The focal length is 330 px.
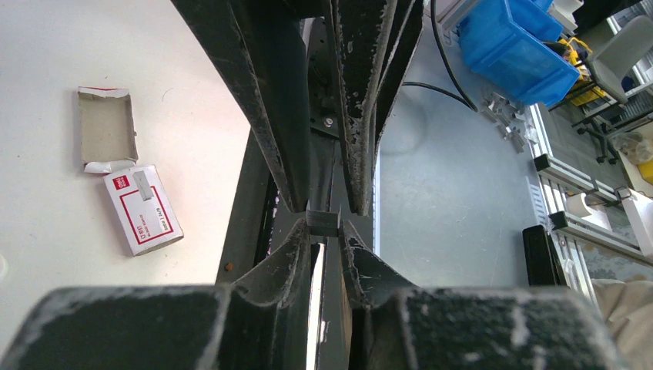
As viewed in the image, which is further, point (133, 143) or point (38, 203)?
point (133, 143)

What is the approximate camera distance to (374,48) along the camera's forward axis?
0.083 meters

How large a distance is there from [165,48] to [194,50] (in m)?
0.030

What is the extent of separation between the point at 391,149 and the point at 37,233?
37.8 centimetres

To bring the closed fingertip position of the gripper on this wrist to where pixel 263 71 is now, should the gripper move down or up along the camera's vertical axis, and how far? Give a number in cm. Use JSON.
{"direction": "up", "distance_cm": 4.9}

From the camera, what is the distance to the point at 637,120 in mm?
3089

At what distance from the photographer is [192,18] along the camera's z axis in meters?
0.085

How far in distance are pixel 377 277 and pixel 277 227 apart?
9.98 inches

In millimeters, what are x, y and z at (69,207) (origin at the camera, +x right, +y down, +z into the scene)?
(-198, 15, 250)

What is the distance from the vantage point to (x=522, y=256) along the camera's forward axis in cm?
50.9

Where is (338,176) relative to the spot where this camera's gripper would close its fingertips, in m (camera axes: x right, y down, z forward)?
(0.013, -0.030, 0.236)

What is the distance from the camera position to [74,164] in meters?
0.263

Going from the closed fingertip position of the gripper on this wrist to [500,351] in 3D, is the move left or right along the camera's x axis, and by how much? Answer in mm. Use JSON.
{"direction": "right", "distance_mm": 18}

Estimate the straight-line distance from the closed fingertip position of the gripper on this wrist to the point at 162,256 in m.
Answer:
0.183

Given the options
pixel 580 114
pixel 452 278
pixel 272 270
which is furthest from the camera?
pixel 580 114

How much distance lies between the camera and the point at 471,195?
19.93 inches

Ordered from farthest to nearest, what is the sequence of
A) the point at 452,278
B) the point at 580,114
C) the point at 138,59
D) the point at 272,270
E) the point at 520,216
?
the point at 580,114
the point at 520,216
the point at 452,278
the point at 138,59
the point at 272,270

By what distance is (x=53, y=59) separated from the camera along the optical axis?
286 mm

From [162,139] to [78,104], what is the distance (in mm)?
70

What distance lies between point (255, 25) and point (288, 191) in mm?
53

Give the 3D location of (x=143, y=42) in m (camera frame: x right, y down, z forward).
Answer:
(-0.189, -0.148, 0.335)

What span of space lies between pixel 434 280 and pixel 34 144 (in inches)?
16.19

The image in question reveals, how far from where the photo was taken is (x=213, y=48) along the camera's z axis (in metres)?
0.089

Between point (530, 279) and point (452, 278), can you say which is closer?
point (452, 278)

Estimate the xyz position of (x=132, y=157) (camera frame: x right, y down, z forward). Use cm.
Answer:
(-17.0, -2.6, 28.4)

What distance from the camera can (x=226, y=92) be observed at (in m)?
0.361

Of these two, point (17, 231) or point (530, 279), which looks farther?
point (530, 279)
